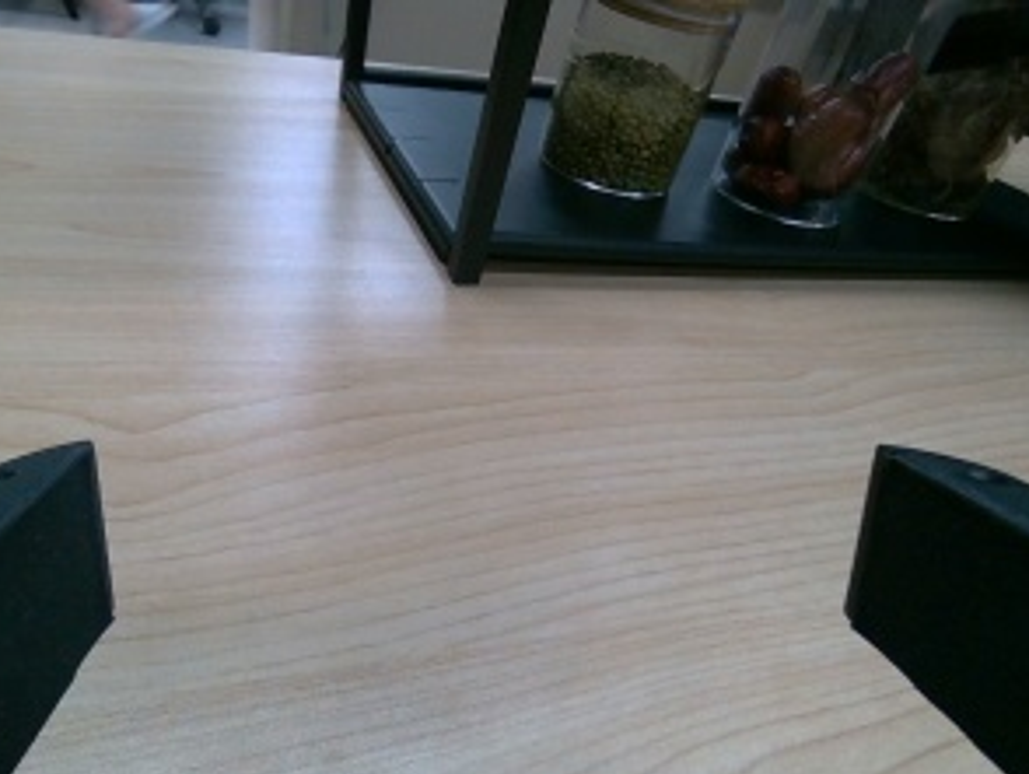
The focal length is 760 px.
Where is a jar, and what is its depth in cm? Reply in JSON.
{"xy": [649, 43], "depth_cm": 30.3}
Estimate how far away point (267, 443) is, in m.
0.19
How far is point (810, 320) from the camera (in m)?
0.29
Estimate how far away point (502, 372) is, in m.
0.23
